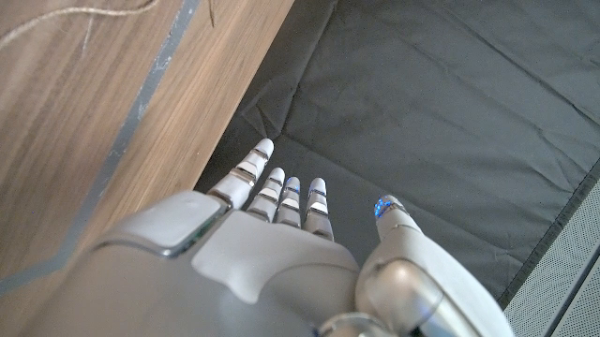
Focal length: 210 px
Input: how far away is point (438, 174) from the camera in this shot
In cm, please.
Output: 51.5cm
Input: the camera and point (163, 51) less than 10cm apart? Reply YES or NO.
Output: NO
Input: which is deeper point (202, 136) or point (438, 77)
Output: point (438, 77)
